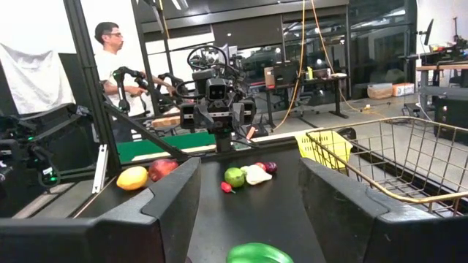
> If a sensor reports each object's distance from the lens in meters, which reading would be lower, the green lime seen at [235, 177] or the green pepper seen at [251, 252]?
The green pepper.
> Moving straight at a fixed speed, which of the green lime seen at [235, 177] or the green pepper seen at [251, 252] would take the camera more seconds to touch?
The green lime.
